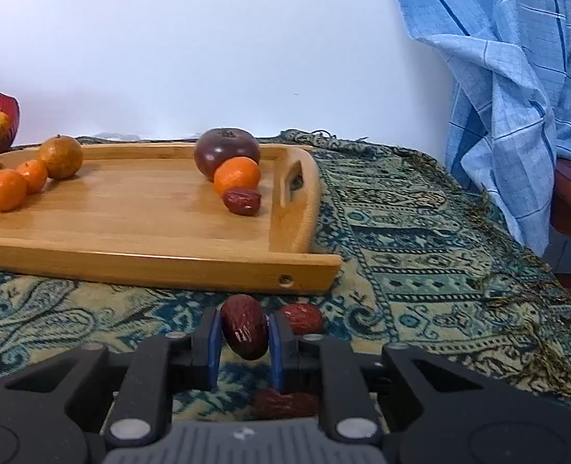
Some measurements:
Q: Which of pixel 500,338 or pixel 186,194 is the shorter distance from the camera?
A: Pixel 500,338.
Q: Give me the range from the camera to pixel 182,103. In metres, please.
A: 0.65 metres.
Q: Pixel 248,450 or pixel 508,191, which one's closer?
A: Pixel 248,450.
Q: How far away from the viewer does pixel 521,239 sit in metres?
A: 0.44 metres.
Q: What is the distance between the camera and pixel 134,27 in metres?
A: 0.58 metres.
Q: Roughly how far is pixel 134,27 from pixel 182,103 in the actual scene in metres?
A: 0.17 metres.
